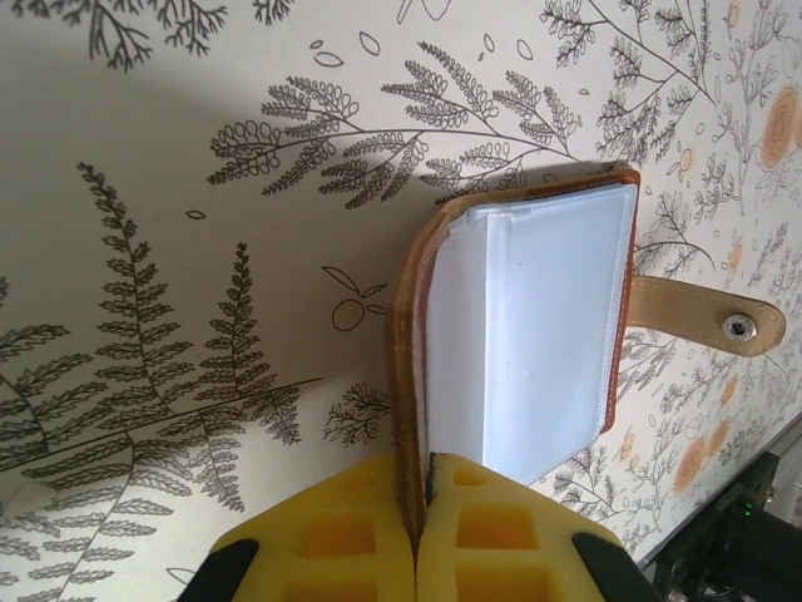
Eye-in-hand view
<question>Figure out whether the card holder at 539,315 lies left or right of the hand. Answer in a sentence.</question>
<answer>With the gripper as reference, the card holder at 539,315 sits to the right.</answer>
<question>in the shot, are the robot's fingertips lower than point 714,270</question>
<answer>Yes.</answer>
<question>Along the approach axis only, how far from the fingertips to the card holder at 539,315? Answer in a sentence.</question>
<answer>Depth-wise, along the approach, the card holder at 539,315 lies in front of the fingers by 6.3 cm.</answer>
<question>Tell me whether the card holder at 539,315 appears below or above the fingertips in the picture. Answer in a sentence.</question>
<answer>The card holder at 539,315 appears above the fingertips in the picture.</answer>
